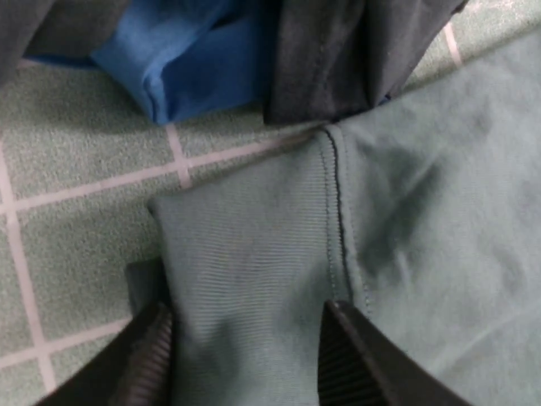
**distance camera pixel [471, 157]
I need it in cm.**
Around 15.8 centimetres

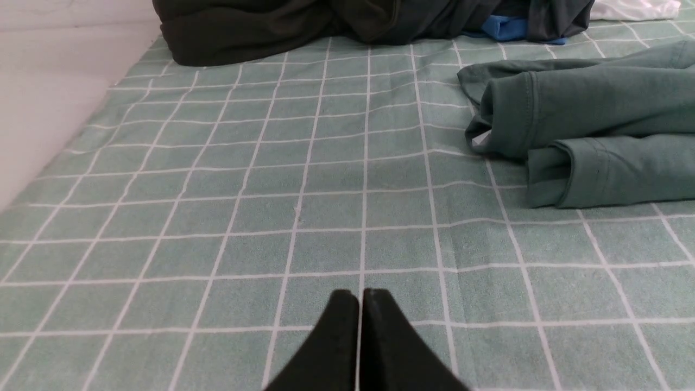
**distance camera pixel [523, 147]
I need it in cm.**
Around 33.1 centimetres

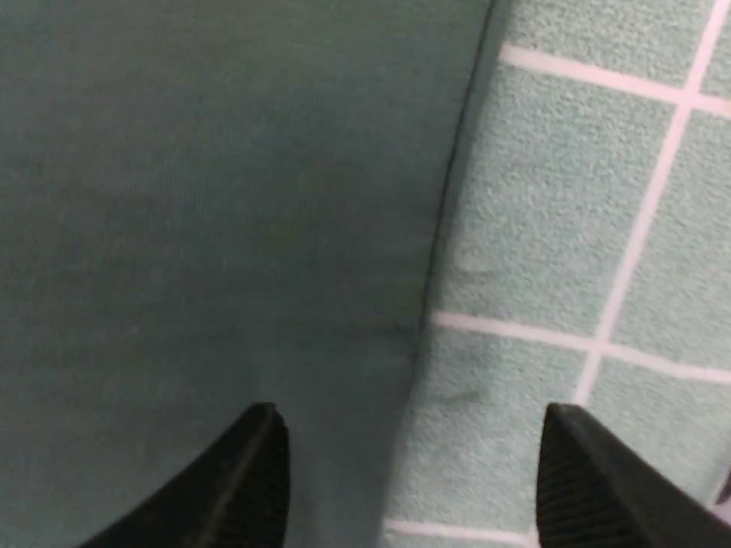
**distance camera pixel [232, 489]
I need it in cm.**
Around 8.6 centimetres

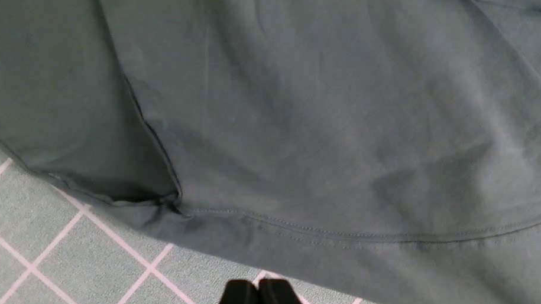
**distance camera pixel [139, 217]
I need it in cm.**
Around 28.7 centimetres

